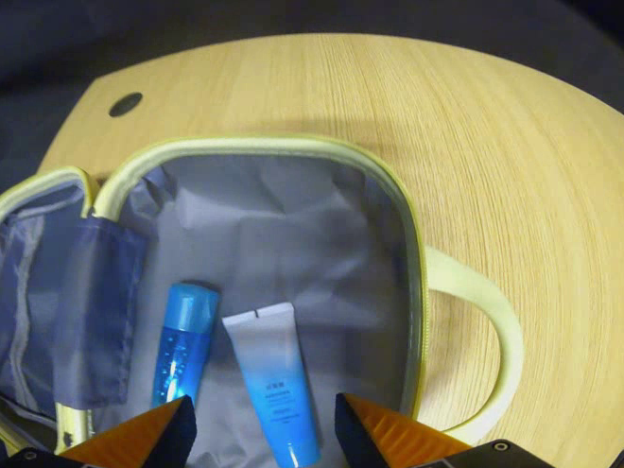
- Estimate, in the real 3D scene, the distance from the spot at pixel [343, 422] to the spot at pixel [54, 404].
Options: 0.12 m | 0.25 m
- 0.25 m
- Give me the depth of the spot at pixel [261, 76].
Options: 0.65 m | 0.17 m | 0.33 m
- 0.33 m
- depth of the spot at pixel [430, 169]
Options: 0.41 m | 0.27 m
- 0.27 m
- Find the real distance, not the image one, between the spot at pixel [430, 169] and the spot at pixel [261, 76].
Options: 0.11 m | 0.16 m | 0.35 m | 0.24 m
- 0.24 m
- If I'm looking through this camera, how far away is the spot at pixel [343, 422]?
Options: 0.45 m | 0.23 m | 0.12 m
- 0.12 m
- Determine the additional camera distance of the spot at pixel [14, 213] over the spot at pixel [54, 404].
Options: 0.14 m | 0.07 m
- 0.07 m
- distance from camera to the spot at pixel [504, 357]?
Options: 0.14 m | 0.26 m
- 0.14 m
